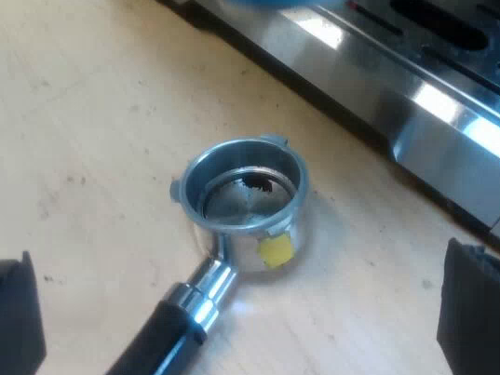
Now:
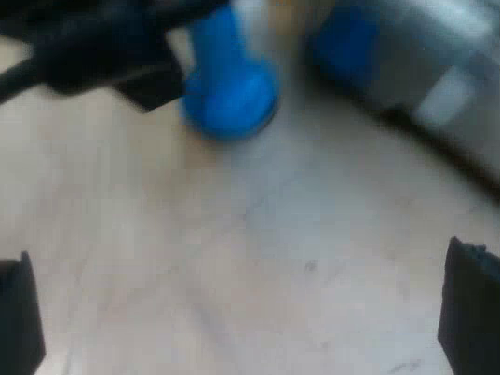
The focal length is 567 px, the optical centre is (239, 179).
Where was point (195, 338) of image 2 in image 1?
[49, 161]
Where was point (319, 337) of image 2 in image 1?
[137, 154]
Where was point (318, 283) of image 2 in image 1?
[137, 123]
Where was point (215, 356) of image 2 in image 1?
[64, 171]
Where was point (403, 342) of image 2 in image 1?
[192, 152]
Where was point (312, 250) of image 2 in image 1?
[133, 104]
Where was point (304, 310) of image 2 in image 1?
[127, 139]
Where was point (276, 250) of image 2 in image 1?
[107, 106]
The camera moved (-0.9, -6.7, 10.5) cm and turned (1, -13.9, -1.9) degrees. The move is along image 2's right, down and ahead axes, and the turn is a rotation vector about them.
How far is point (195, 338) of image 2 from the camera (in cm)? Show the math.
Same point in image 1: (49, 161)
Lens distortion: small
Without the rotation = (49, 161) rotated by (-1, 13.9, 1.9) degrees = (194, 168)
Disparity in y = 168 - 338 = -170 px
Pixels from centre = 168 - 179 = -11 px
Depth = (focal length * move down - pixels from centre * move ahead) / disparity = (567 * (-6.7) - (-11) * 10.5) / (-170) = (-3798.9 - (-115.5)) / (-170) = -3683.4 / (-170) = 21.7 cm
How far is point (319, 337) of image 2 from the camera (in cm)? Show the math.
Same point in image 1: (137, 154)
Lens distortion: small
Without the rotation = (137, 154) rotated by (-1, 13.9, 1.9) degrees = (276, 163)
Disparity in y = 163 - 337 = -174 px
Pixels from centre = 163 - 179 = -16 px
Depth = (focal length * move down - pixels from centre * move ahead) / disparity = (567 * (-6.7) - (-16) * 10.5) / (-174) = (-3798.9 - (-168)) / (-174) = -3630.9 / (-174) = 20.9 cm
